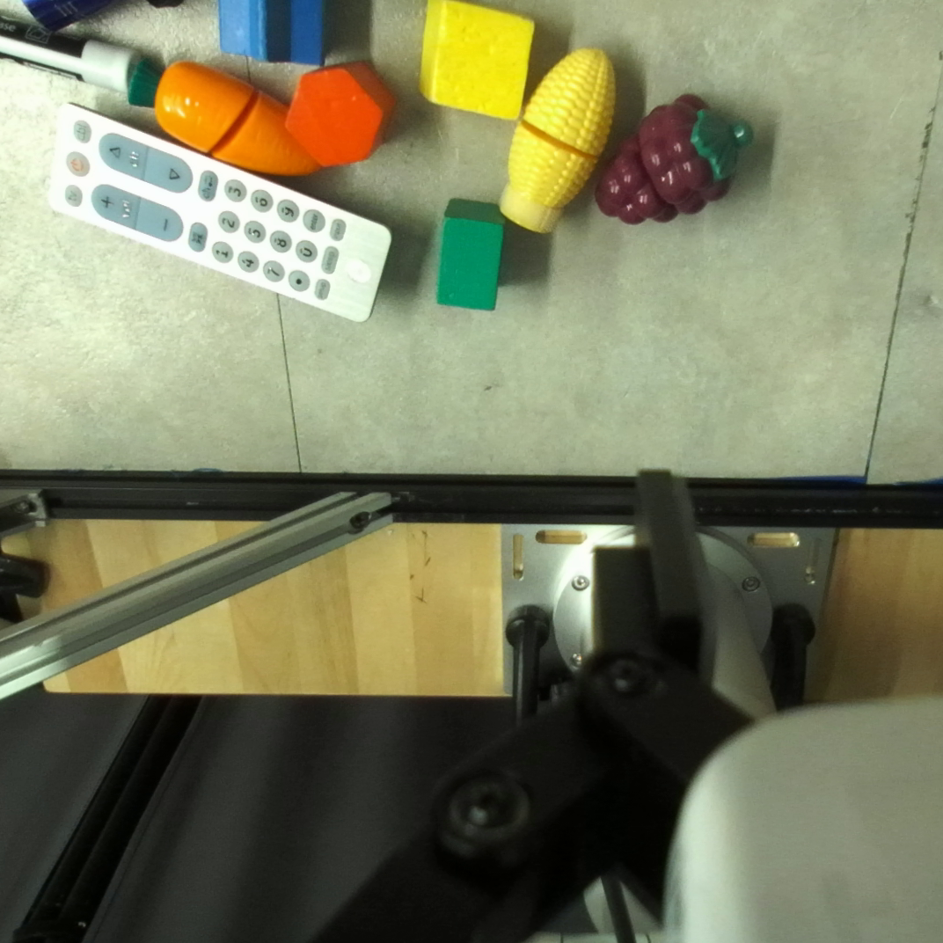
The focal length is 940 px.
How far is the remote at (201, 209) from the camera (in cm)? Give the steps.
Physical span ≈ 14.9 cm
Edge pixels: (56, 154), (380, 278)
Apparent span = √((380 − 56)² + (278 − 154)²) = 347 px
Distance from the camera = focal length × physical span / apparent span = 940 × 14.9 / 347 = 40.4 cm
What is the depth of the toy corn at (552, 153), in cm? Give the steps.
Physical span ≈ 7.8 cm
Edge pixels: (520, 224), (600, 50)
Apparent span = √((600 − 520)² + (224 − 50)²) = 192 px
Distance from the camera = focal length × physical span / apparent span = 940 × 7.8 / 192 = 38.2 cm
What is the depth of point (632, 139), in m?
0.404
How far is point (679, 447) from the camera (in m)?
0.503
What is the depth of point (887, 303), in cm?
46.5
